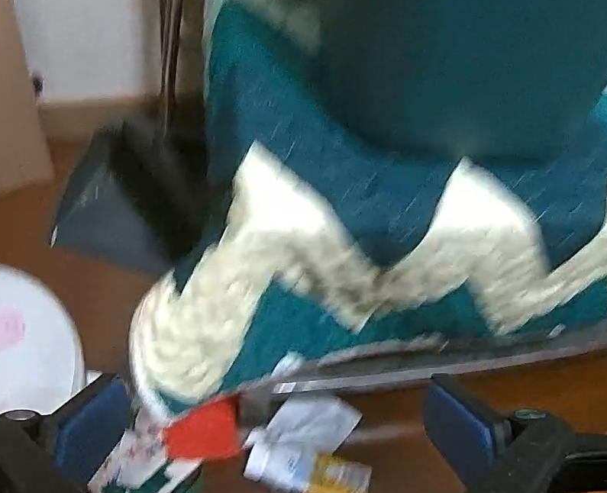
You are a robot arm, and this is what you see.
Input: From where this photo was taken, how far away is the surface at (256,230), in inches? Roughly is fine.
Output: 14in
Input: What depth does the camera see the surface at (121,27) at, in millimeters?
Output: 736mm
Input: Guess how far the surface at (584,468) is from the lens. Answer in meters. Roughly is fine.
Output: 0.09m
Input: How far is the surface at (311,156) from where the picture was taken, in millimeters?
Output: 374mm
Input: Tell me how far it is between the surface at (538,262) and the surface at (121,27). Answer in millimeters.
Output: 630mm
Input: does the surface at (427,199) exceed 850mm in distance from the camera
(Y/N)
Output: N
